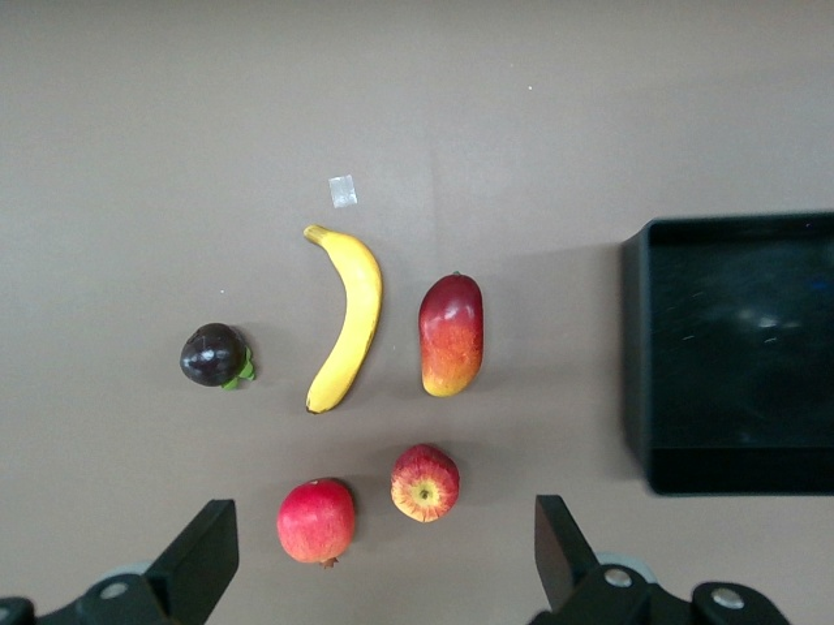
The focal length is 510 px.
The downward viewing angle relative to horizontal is 85°.
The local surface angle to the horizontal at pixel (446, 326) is 9°.
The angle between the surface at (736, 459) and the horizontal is 79°.
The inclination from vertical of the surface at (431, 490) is 85°.
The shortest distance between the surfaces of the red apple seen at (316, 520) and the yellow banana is 7.0 cm.
